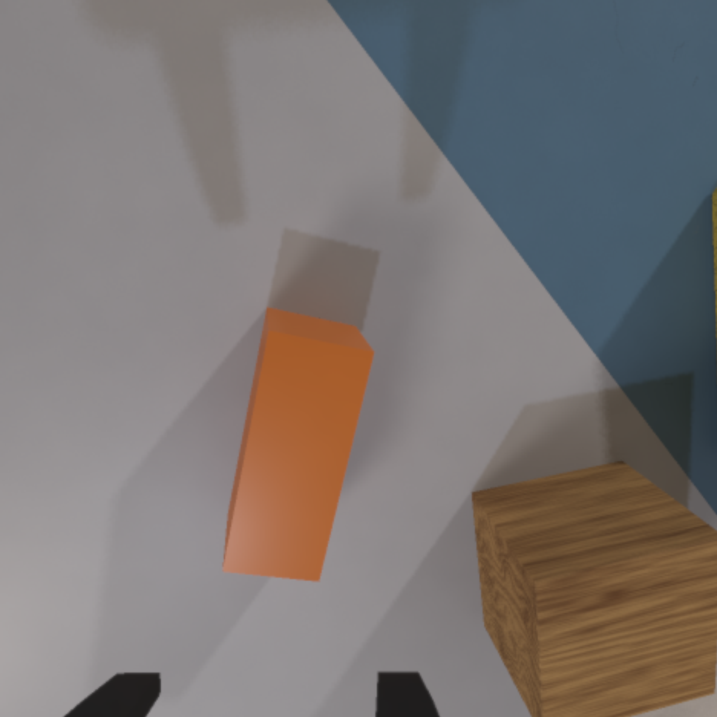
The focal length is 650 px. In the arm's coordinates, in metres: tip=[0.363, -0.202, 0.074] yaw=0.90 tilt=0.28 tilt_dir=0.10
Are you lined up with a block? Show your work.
Block: at (294, 445)
Spot straight below the gripper: (264, 489)
Offset right in the image ≈ 0.009 m
Offset up in the image ≈ 0.012 m
Image right, in the arm's axes = (cos(yaw), sin(yaw)) = (cos(0.90), sin(0.90)) = (0.622, 0.783)
Image up, in the arm's axes = (-sin(yaw), cos(yaw)) = (-0.783, 0.622)
Move = offset right × image right + offset up × image up = 0.009 × (0.622, 0.783) + 0.012 × (-0.783, 0.622) = (-0.004, 0.015) m
Target = tip + move = (0.363, -0.202) + (-0.004, 0.015) = (0.359, -0.187) m
Length of the move = √((-0.004)² + 0.015²) = 0.016 m
Lined up (within 0.02 m)? 0.016 < 0.02, so yes
